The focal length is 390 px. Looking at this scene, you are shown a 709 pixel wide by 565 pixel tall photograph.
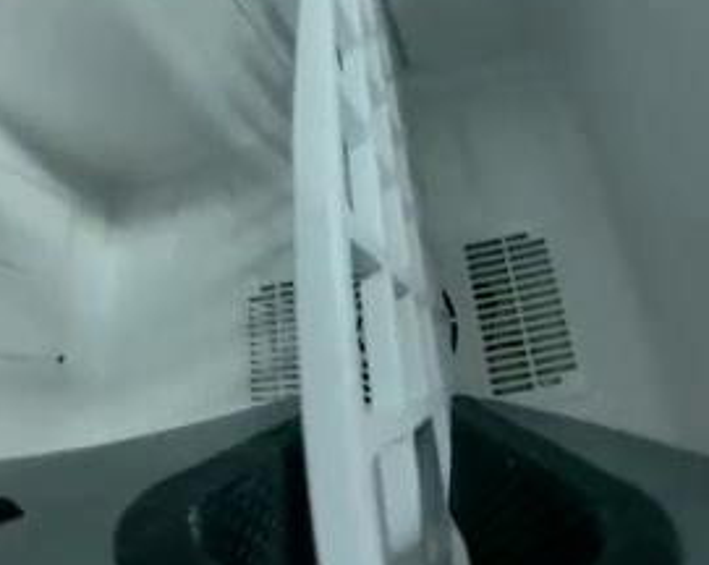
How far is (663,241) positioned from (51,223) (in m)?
0.40

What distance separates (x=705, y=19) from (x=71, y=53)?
0.992ft

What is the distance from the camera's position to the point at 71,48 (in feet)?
0.60

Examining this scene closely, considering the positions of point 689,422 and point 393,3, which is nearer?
point 689,422

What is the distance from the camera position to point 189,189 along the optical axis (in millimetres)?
299

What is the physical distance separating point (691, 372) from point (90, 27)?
35.4 cm

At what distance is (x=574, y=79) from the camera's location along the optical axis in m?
0.19

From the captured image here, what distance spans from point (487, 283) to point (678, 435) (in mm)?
129

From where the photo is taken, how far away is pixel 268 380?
0.25 m

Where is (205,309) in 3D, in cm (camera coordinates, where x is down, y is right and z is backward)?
(2.1, -10.5, -27.6)

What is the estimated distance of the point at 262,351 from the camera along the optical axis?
25.2cm

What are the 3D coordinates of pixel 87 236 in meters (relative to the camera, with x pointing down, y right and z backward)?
(-0.032, -0.227, -0.307)

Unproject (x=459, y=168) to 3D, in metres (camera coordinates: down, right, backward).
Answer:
(-0.069, 0.064, -0.228)

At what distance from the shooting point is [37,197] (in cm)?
26.4

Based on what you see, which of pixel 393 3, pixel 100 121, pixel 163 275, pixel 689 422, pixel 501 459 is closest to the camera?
pixel 501 459

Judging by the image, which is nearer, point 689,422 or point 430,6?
point 689,422

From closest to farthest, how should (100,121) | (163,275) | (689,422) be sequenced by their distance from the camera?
(689,422), (100,121), (163,275)

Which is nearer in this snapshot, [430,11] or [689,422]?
[689,422]

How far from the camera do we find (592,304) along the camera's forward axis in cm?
18.4

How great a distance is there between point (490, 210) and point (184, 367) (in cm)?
23.0

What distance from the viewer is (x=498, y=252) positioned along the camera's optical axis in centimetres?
20.9

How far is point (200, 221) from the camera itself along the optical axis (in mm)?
291

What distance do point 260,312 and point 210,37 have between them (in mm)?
170
